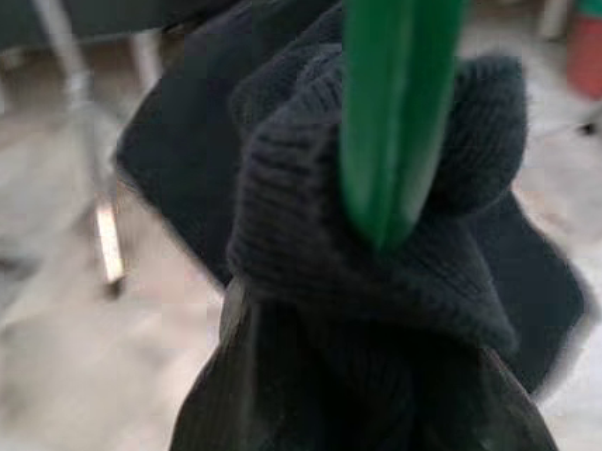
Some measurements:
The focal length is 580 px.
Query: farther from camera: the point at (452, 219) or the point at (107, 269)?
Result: the point at (107, 269)
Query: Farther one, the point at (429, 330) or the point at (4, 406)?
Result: the point at (4, 406)
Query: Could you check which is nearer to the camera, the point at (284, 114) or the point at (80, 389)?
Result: the point at (284, 114)
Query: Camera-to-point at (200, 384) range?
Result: 68 millimeters
